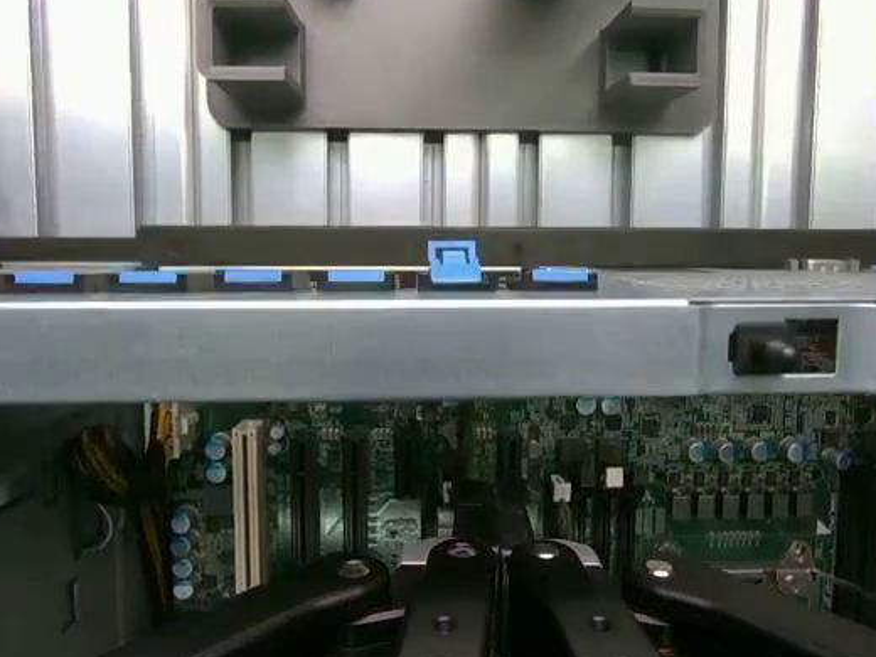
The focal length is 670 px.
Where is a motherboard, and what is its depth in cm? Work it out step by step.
Location: (725, 480)
Edge pixels: (172, 503), (836, 501)
Size in the image = √((836 - 172)² + (503 - 501)²) = 664 px
Physical size ≈ 27.4 cm
Depth = focal length · physical size / size in the image = 670 · 27.4 / 664 = 27.6 cm
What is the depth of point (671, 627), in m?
0.095
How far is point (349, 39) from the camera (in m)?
0.269
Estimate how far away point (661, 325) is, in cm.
11.4
